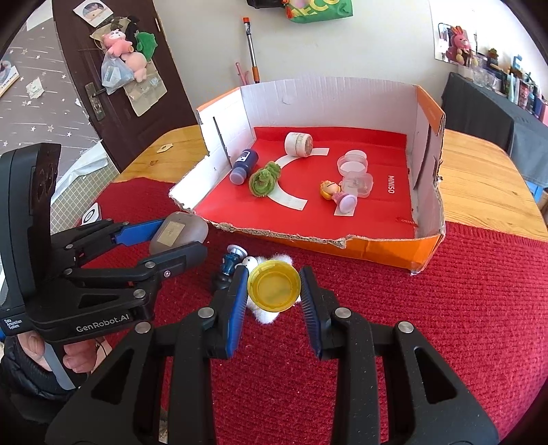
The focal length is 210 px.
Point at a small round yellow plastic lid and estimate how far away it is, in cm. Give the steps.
Location: (274, 281)
Endpoints: (262, 308), (286, 262)
Span in the image = √((286 - 262)² + (308 - 262)²) = 52 px
Actual span ≈ 2.9 cm
Distance = focal length × actual span / span in the image = 210 × 2.9 / 52 = 11.7 cm
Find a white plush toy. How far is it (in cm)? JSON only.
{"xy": [265, 317], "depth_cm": 15.5}
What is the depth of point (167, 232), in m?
0.160
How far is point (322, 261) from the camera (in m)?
0.187
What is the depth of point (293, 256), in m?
0.197
